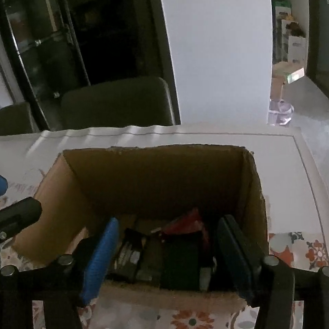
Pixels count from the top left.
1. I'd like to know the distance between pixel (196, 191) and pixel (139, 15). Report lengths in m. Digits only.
1.32
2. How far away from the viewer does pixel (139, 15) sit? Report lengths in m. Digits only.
1.10
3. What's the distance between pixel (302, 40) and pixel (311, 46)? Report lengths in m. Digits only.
0.17
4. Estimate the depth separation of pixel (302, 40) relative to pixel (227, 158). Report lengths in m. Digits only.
2.00
